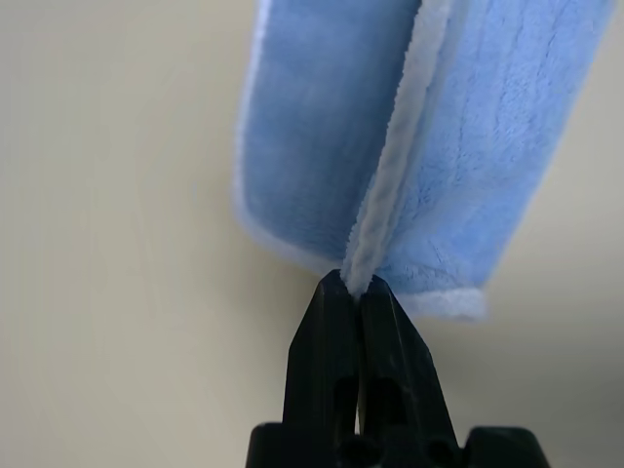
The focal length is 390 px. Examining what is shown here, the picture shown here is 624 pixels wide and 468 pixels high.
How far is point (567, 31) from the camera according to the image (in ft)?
0.42

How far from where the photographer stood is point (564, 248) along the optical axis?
172 mm

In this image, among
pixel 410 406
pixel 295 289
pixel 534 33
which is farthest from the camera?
pixel 295 289

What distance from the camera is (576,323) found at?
0.577 ft

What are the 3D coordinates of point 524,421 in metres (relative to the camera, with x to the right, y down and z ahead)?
(0.104, 0.091, 0.188)

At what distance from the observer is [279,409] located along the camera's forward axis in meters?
0.23

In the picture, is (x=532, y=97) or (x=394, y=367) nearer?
(x=394, y=367)

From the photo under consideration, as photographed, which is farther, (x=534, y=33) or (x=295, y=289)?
(x=295, y=289)

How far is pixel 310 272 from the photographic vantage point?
0.20 meters

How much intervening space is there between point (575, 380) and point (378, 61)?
0.17 meters

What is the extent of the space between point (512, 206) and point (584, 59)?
0.05 metres

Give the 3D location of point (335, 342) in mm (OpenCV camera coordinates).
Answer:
(5, 23, 83)

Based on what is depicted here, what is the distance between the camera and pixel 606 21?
14.7cm

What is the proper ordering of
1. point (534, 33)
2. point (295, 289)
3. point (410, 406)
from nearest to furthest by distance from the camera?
point (410, 406)
point (534, 33)
point (295, 289)

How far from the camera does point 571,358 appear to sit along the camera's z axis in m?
0.18

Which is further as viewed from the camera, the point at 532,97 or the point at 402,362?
the point at 532,97

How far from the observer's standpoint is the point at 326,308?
0.09 metres

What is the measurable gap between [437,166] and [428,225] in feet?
0.07

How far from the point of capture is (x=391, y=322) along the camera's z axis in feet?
0.29

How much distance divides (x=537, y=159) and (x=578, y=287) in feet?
0.23

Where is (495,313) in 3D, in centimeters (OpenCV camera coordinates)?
(8.8, 3.7, 18.5)

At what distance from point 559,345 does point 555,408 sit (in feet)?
0.10

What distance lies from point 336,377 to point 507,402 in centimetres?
15.9
